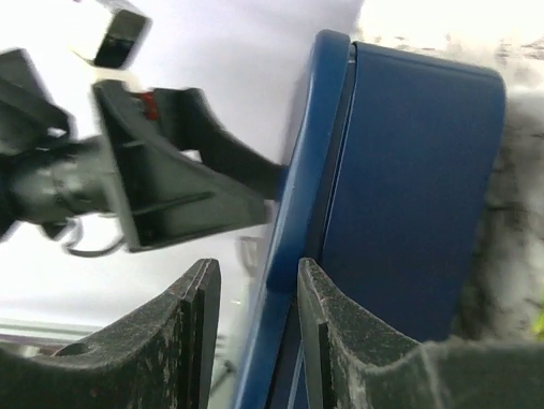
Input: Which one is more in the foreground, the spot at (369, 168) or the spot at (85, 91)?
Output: The spot at (369, 168) is nearer.
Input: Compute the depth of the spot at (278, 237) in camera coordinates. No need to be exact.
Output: The depth is 15 centimetres.
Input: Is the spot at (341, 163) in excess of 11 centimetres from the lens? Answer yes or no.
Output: Yes.
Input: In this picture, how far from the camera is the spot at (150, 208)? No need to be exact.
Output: Approximately 26 centimetres.
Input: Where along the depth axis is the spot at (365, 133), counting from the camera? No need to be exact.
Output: About 15 centimetres from the camera.
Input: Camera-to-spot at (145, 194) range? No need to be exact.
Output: The spot at (145, 194) sits about 26 centimetres away.
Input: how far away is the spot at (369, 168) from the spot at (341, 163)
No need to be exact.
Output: Around 1 centimetre, point to point.
